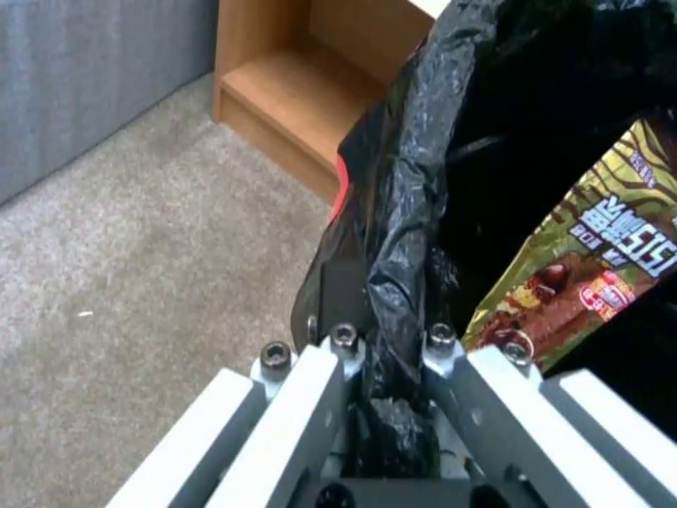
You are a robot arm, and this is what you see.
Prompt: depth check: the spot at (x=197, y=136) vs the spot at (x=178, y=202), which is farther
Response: The spot at (x=197, y=136) is further.

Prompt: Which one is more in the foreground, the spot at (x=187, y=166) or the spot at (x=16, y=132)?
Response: The spot at (x=16, y=132), I think.

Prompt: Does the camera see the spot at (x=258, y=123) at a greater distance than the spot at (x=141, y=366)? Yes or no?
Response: Yes.

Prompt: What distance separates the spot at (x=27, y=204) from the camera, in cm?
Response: Approximately 41 centimetres.

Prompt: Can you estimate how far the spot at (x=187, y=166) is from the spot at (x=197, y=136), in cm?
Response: Straight line: 6 centimetres.

